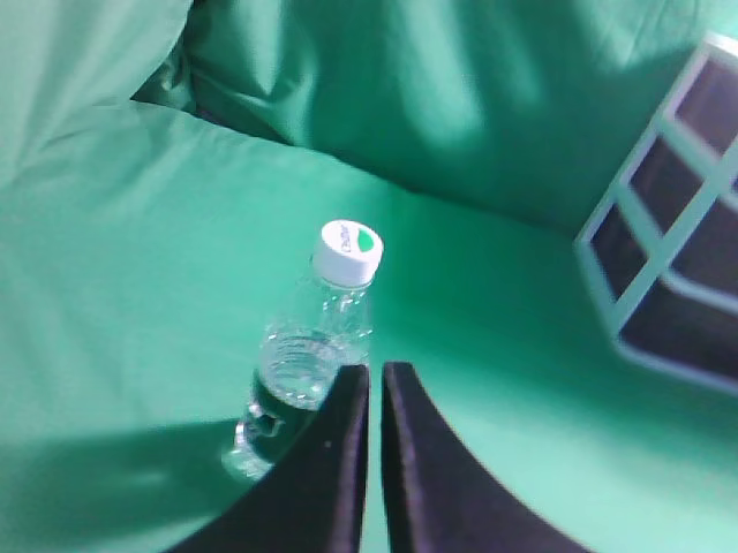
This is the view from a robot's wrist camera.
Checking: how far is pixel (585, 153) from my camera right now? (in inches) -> 27.9 in
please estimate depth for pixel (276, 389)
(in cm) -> 29.1 cm
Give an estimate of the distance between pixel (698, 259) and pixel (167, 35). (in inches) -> 22.2 in
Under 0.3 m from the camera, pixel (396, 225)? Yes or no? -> no
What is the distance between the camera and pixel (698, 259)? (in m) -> 0.521 m
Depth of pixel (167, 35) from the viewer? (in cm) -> 58.9 cm
